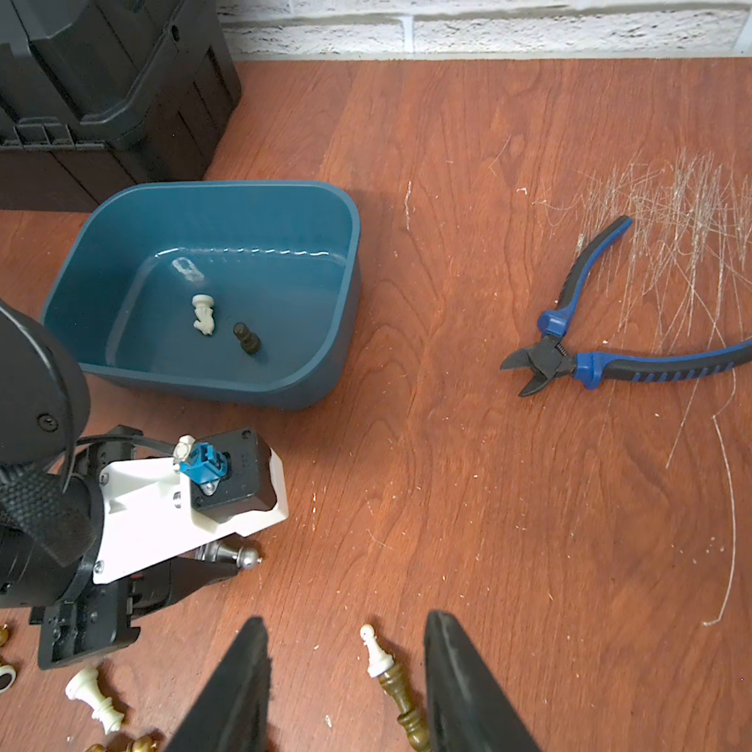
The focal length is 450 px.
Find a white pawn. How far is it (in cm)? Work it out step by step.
Pixel: (80, 689)
Edges: (74, 676), (122, 721)
Size in pixels = sqrt((122 - 74)^2 + (721 - 676)^2) = 66 px
True size ≈ 4.1 cm
Depth = focal length * true size / size in pixels = 450 * 4.1 / 66 = 28.0 cm
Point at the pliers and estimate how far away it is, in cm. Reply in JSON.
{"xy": [592, 367], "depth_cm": 28.0}
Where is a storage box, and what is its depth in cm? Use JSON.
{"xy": [1, 103], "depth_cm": 35.6}
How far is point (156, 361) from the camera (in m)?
0.381
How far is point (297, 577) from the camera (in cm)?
29.3
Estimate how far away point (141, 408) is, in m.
0.371
